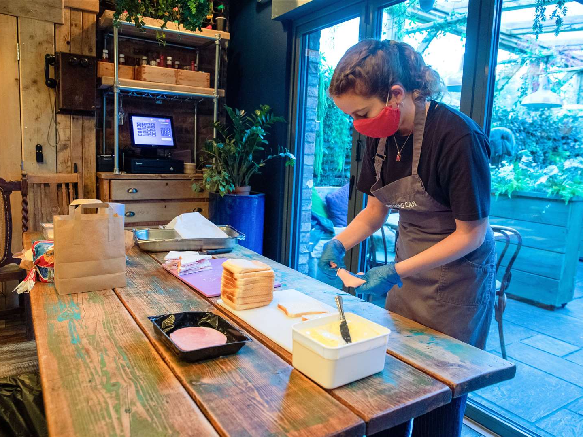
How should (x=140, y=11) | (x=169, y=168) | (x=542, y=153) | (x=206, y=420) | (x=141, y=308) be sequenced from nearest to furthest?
(x=206, y=420) < (x=141, y=308) < (x=542, y=153) < (x=140, y=11) < (x=169, y=168)

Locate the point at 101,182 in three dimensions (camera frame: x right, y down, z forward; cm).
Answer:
(-152, -29, 371)

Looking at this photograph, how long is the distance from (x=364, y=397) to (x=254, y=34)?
375 cm

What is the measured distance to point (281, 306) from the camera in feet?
4.49

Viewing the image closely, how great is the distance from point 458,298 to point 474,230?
0.82 ft

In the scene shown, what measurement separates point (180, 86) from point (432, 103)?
2.86 metres

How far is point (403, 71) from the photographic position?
1.35m

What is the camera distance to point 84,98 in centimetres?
361

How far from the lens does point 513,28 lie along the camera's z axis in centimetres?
214

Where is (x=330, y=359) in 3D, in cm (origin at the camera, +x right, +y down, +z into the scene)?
(8, 28, 91)

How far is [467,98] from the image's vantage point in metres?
2.24

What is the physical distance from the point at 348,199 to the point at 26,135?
2522 millimetres

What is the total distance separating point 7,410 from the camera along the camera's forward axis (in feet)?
4.32

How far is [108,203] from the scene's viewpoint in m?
1.57

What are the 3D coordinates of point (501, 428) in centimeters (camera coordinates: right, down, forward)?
(95, 95, 211)

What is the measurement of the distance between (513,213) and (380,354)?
62.9 inches

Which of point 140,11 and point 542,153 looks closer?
point 542,153

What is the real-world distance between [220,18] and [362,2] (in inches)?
61.3

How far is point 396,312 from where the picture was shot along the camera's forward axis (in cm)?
158

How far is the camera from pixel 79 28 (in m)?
3.69

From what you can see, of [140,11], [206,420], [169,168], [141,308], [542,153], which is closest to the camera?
[206,420]

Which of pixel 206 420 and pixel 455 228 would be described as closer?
pixel 206 420
